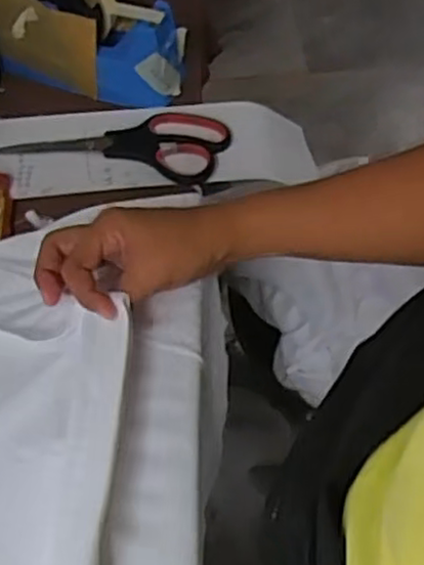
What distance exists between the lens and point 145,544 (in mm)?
427

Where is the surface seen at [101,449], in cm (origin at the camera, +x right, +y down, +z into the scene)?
(-6.3, 9.5, 41.1)

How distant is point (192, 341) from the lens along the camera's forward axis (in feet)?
1.605

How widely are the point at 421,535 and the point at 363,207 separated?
219 millimetres

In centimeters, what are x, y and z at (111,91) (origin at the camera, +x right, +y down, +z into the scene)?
(-8.4, -15.8, 58.4)

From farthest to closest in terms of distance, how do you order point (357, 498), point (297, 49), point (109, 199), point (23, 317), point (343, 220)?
1. point (297, 49)
2. point (109, 199)
3. point (23, 317)
4. point (343, 220)
5. point (357, 498)

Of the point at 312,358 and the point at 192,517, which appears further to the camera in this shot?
the point at 312,358

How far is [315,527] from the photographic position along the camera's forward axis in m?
0.353

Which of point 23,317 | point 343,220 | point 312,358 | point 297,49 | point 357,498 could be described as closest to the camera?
point 357,498

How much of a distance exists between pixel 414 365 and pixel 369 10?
1696 mm

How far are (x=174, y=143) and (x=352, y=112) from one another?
3.995 ft

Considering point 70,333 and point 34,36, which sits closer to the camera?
point 70,333

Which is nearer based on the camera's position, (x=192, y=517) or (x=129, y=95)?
(x=192, y=517)

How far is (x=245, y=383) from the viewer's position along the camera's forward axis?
98.6 centimetres

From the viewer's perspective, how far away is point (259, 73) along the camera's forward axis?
173.9 cm

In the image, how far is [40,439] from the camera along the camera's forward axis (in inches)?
17.33

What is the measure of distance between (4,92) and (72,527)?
0.370 meters

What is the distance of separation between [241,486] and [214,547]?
3.21 inches

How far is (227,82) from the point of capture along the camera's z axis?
1.693m

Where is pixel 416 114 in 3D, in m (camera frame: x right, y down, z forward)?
(0.467, -0.389, 1.686)

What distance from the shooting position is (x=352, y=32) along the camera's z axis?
1836 millimetres

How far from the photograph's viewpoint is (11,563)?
41.0 cm

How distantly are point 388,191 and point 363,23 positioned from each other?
62.78 inches
